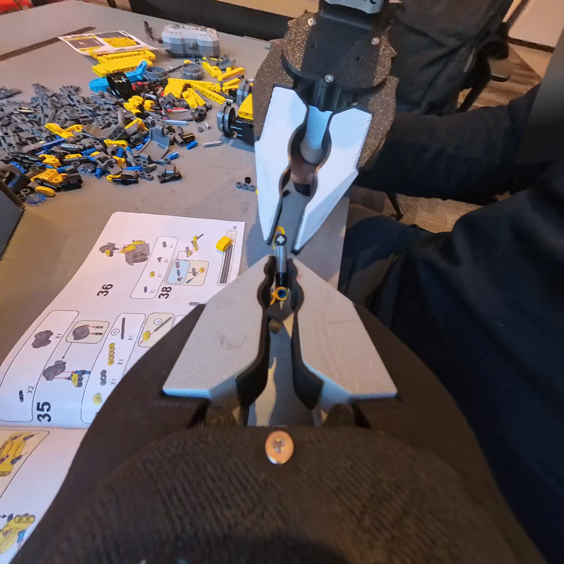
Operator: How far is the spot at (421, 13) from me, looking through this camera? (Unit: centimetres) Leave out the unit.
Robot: 77
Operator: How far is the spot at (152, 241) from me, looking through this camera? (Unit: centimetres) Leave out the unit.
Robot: 22
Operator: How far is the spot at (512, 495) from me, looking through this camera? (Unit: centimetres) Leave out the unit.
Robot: 16
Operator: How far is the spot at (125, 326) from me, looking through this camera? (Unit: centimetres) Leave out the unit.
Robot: 16
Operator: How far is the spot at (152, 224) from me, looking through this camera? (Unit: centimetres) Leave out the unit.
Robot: 23
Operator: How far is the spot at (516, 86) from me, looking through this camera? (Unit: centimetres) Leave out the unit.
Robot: 281
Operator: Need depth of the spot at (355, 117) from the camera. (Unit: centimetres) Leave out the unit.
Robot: 15
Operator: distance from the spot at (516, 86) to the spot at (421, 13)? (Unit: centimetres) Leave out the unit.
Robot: 343
